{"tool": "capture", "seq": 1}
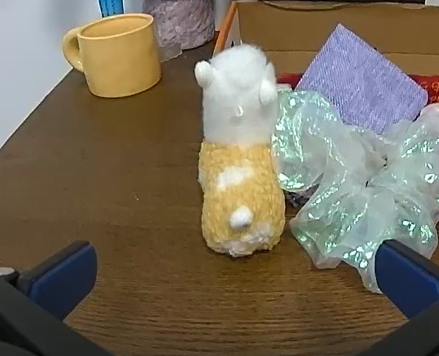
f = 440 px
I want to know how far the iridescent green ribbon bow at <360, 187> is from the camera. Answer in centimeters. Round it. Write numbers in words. twenty-seven centimetres
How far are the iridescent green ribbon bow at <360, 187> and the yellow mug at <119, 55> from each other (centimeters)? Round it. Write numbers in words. thirty-two centimetres
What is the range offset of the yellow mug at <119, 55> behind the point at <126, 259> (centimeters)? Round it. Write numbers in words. seventeen centimetres
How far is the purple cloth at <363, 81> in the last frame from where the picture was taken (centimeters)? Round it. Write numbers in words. thirty-three centimetres
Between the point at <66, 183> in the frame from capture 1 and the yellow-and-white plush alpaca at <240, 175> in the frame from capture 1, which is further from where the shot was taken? the point at <66, 183> in the frame from capture 1
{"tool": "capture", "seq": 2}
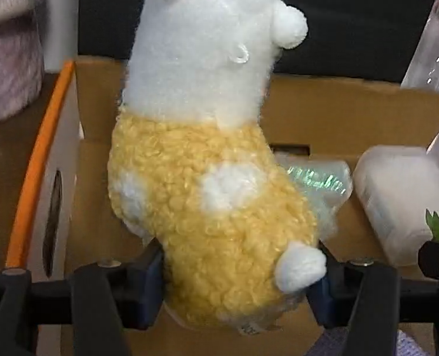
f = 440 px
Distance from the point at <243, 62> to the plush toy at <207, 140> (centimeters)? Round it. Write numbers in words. three centimetres
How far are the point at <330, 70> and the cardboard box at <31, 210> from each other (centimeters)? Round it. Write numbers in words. twenty-three centimetres
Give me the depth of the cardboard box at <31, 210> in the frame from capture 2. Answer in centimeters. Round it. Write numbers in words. nineteen centimetres
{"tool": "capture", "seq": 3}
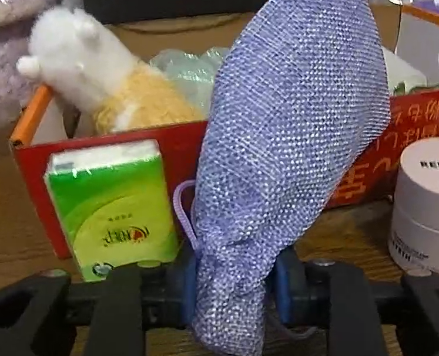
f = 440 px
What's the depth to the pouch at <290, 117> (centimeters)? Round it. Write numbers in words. thirteen centimetres
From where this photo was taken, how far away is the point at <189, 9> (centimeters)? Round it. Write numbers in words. thirty-nine centimetres
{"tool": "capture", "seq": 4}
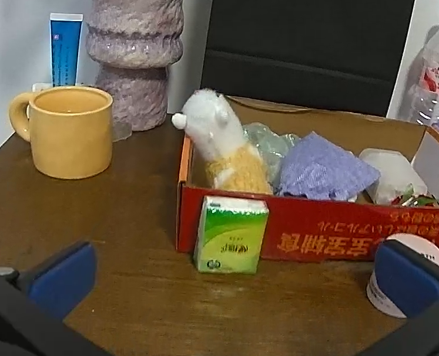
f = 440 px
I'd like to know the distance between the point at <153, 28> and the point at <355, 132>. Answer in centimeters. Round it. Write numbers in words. thirty centimetres
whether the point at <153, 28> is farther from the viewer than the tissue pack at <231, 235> yep
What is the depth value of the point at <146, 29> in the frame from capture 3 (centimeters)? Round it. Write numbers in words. thirty-nine centimetres
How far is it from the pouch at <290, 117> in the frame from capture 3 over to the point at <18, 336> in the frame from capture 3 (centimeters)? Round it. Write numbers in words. ten centimetres
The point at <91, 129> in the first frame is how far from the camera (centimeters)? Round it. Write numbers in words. forty-five centimetres
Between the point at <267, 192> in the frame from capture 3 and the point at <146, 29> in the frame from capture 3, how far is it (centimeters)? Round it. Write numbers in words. thirty centimetres
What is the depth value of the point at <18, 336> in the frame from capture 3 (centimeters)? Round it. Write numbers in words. seven centimetres
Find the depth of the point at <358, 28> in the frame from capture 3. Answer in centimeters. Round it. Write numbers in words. fourteen centimetres
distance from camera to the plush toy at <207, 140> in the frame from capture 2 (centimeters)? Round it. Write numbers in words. thirteen centimetres
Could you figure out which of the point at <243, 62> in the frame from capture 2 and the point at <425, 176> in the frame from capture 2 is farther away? the point at <425, 176> in the frame from capture 2
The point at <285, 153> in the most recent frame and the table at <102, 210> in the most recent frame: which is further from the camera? the point at <285, 153> in the most recent frame
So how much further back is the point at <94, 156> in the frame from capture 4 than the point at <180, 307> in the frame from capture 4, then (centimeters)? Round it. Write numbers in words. fourteen centimetres
